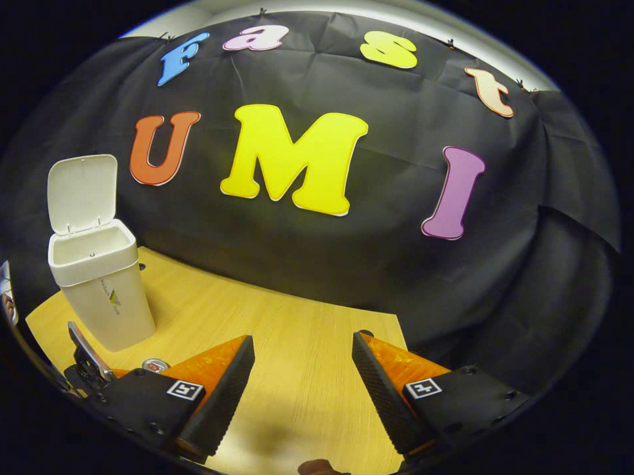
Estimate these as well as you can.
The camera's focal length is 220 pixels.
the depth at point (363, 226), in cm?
~53.7 centimetres.
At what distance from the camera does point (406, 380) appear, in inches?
~2.9 inches.
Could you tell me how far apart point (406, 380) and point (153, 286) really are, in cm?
~75.5 centimetres.
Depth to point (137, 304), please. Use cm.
~30.5 centimetres.
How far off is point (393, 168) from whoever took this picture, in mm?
~489 millimetres.
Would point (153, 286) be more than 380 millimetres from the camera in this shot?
Yes.
